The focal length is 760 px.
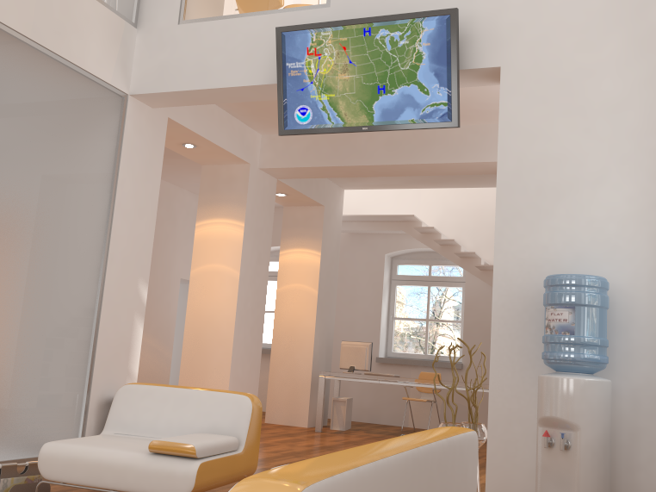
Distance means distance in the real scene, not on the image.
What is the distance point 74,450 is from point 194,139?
433cm

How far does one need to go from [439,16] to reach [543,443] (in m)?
2.88

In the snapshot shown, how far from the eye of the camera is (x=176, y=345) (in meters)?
12.9

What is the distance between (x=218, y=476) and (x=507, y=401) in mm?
1971

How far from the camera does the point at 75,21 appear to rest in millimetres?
5862

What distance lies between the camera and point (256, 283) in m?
8.73

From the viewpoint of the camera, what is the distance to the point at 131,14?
6.54m

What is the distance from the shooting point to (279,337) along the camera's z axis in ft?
34.5

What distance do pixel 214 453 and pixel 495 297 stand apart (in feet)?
7.02

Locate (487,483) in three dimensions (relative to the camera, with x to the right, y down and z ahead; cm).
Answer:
(101, 150, 489)

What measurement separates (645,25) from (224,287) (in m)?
5.08

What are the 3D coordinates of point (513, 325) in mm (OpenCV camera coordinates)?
(1206, 513, 4991)

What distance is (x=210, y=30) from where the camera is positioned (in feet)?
20.7

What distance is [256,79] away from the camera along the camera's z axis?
604 cm

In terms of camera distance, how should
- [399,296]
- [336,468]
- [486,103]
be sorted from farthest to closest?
[399,296], [486,103], [336,468]

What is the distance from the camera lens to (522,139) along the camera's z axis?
203 inches

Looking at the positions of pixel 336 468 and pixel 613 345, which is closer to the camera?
pixel 336 468

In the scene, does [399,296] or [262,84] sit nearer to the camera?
[262,84]

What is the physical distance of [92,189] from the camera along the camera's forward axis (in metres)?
6.12

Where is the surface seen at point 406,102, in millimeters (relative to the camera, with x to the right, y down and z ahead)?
(561, -1025, 5414)

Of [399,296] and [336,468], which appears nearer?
[336,468]

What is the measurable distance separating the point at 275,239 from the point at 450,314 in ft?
11.3

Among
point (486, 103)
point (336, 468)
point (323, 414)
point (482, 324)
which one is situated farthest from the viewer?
point (482, 324)
